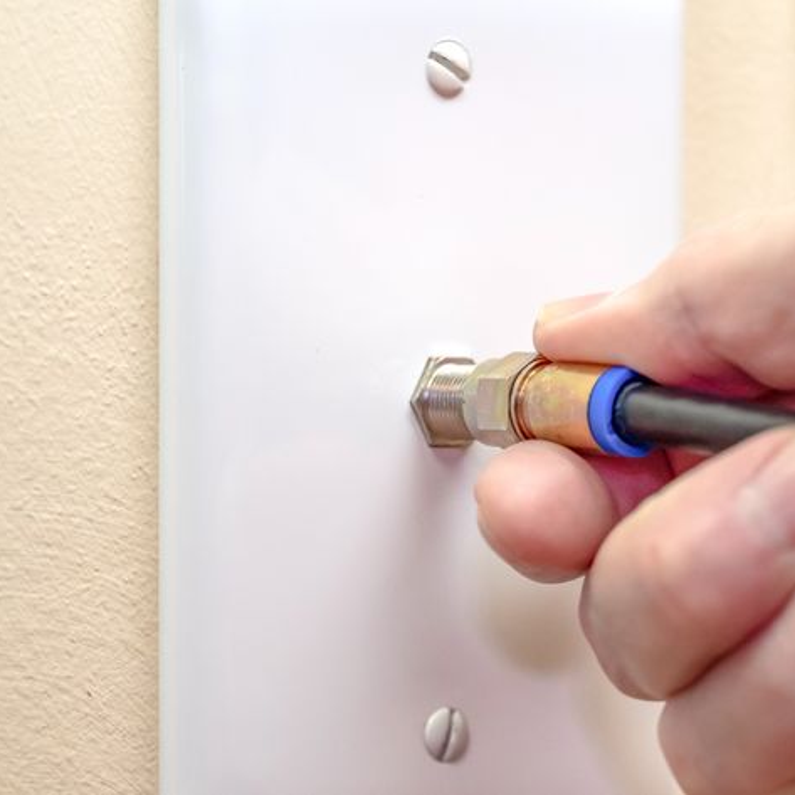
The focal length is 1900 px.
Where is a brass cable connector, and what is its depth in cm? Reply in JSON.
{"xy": [505, 402], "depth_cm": 23.2}
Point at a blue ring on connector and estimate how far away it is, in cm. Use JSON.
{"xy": [605, 412], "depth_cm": 21.9}
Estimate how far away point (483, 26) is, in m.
0.252
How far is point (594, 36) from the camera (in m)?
0.260
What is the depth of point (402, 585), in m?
0.243
